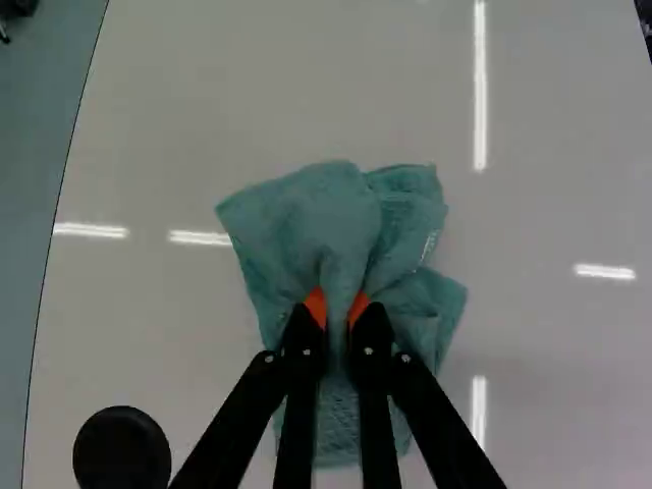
the desk near (203,132) to the spot at (168,403) straight line = 24 cm.
more distant: the spot at (594,475) or the spot at (524,55) = The spot at (524,55).
the desk near (203,132) depth value = 23 cm.
measured depth of the spot at (556,224) = 21 cm.
